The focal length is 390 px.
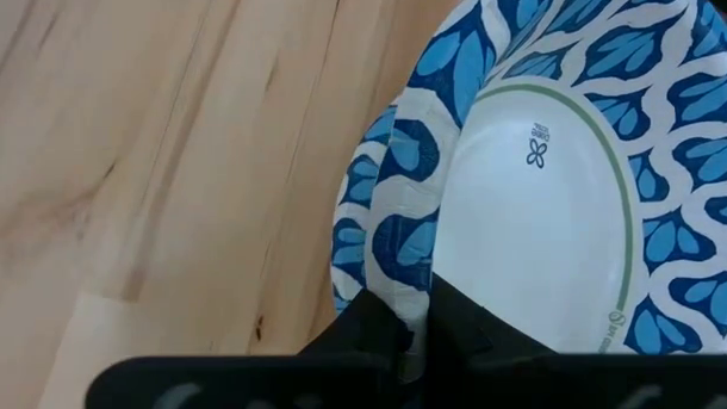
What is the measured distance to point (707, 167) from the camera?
0.160m

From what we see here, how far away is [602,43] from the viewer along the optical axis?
145 millimetres

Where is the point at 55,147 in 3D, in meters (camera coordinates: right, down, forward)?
(-0.123, -0.023, 0.152)

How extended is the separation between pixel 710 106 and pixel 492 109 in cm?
8.7

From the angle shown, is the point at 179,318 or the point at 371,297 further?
the point at 179,318

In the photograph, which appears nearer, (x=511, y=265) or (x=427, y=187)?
(x=427, y=187)

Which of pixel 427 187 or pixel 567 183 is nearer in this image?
pixel 427 187

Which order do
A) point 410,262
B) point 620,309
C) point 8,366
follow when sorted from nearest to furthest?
point 410,262, point 8,366, point 620,309

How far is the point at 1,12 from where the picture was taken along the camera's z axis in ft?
0.494

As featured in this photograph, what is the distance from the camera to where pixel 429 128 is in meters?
0.083

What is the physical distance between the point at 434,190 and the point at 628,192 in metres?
0.137

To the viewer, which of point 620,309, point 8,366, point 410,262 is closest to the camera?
point 410,262

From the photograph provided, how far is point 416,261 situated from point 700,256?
156 mm

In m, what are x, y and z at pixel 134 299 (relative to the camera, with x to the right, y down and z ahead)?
(-0.094, 0.039, 0.157)

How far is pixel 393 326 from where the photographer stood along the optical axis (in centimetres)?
6.8

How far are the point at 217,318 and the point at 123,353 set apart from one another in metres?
0.037

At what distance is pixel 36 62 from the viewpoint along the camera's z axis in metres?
0.153

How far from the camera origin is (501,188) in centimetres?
15.4

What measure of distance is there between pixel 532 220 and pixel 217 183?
137mm

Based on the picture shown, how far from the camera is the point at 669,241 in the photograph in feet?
0.548

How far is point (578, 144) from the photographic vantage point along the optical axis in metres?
0.167

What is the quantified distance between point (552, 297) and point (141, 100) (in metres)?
0.196

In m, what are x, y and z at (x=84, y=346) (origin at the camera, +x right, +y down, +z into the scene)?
(-0.110, 0.056, 0.149)
